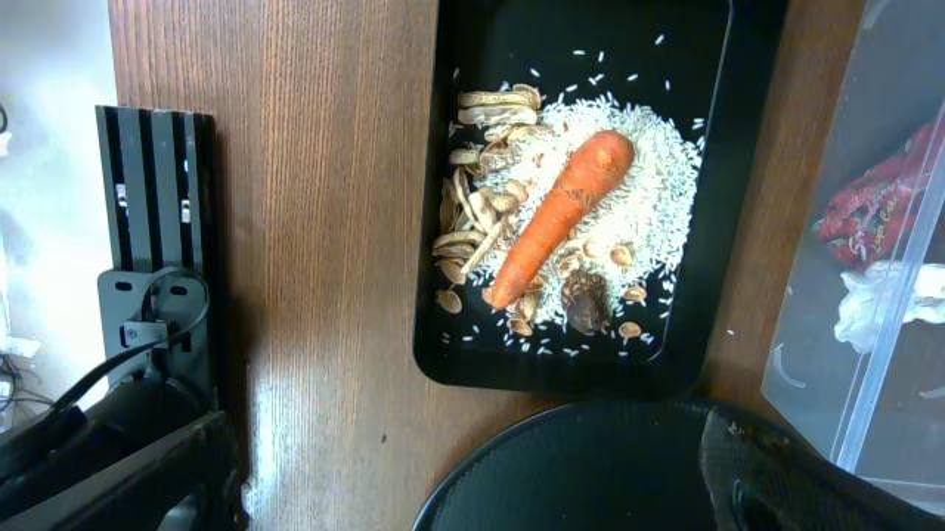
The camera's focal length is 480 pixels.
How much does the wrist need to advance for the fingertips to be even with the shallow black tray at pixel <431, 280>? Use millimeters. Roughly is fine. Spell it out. Two hundred twenty-three millimetres
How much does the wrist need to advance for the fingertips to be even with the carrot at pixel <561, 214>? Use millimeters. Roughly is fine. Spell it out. Two hundred seven millimetres
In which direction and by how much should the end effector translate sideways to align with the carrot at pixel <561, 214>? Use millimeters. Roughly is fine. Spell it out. Fifty-four millimetres to the right
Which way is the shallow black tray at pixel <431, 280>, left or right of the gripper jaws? Left
